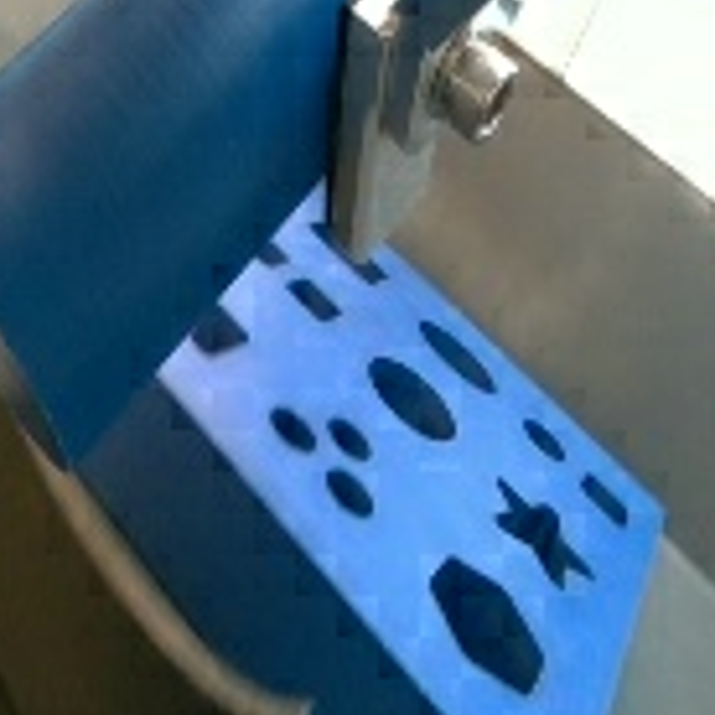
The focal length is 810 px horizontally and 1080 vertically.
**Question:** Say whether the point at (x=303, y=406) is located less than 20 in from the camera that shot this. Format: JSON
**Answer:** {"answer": true}

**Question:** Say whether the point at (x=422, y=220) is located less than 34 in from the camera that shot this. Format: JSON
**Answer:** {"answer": true}

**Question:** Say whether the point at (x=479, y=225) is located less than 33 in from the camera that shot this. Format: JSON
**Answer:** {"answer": true}

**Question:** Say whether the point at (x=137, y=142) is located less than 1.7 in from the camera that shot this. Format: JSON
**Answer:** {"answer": false}

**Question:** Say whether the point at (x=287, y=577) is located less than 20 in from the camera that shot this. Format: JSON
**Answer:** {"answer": true}

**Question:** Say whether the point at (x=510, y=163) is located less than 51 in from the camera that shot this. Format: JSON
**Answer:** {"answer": true}

